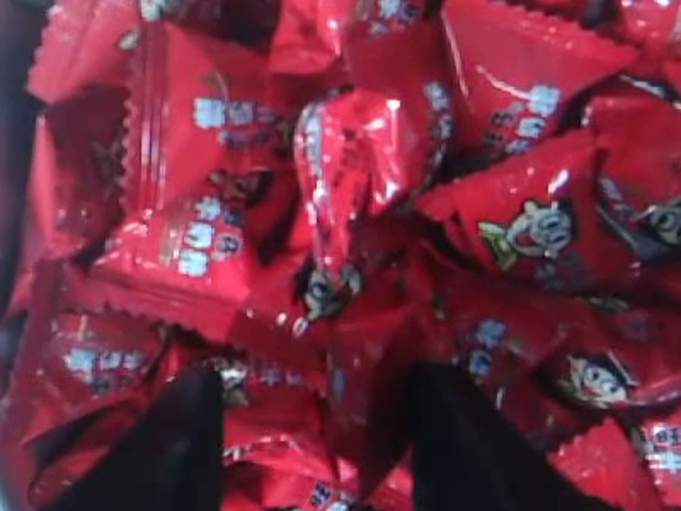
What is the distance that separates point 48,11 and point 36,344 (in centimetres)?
5.3

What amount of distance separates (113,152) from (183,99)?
22 millimetres

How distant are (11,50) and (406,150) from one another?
0.059 metres

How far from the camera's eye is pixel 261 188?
0.472ft

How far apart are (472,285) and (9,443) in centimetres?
8.3

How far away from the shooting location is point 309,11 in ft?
0.396

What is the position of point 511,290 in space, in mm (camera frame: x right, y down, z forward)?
(27, 5, 134)

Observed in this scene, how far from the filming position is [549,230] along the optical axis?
134 millimetres

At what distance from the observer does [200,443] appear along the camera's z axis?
0.098 m

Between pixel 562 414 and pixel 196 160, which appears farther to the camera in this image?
pixel 562 414

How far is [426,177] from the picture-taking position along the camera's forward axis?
126mm

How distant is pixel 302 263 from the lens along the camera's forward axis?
0.135 m

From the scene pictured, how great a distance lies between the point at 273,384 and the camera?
0.492 feet

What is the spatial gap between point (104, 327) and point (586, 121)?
8.6 centimetres

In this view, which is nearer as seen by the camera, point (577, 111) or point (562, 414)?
point (577, 111)

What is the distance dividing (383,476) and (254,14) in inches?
2.93

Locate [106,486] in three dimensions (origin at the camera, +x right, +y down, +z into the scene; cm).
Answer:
(-2.3, 2.3, 8.4)

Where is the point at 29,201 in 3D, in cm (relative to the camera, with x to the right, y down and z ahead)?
(-5.1, -0.9, 13.6)

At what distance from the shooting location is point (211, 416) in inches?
4.10

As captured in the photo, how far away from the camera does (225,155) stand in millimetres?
128
